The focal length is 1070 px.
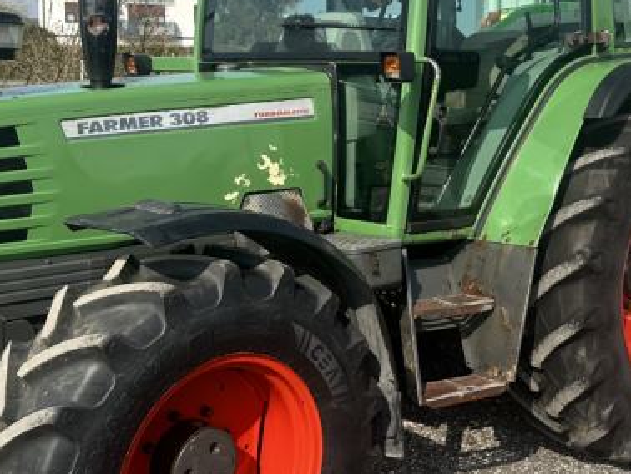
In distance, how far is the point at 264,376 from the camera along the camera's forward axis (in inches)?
115

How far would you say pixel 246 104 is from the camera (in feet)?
11.1

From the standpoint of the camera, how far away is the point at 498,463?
407 cm

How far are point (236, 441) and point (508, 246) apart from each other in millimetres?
1234

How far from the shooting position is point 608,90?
3.75 metres

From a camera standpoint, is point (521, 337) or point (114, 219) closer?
point (114, 219)

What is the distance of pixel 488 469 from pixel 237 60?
1.78 meters

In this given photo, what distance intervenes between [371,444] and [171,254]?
781 mm

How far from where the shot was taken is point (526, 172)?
3741 mm

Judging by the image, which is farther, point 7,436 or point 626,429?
point 626,429

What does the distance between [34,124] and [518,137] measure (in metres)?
1.71

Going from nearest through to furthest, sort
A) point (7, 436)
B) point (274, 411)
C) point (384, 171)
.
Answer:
point (7, 436)
point (274, 411)
point (384, 171)

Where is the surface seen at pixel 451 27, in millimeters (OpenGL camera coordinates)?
(472, 727, -3656)

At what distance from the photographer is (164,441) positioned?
2.87 m

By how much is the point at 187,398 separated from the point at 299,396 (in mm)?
299

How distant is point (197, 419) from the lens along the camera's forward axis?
2905 millimetres

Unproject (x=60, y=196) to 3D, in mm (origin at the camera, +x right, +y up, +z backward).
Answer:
(-727, 120, -3103)

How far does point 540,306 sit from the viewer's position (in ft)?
12.1

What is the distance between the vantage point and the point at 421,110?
141 inches

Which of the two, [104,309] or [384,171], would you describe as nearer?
[104,309]

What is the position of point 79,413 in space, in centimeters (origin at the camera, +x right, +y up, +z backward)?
(-54, -40, -249)

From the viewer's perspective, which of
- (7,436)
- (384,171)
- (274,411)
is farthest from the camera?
(384,171)

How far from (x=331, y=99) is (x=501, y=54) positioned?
2.39 feet
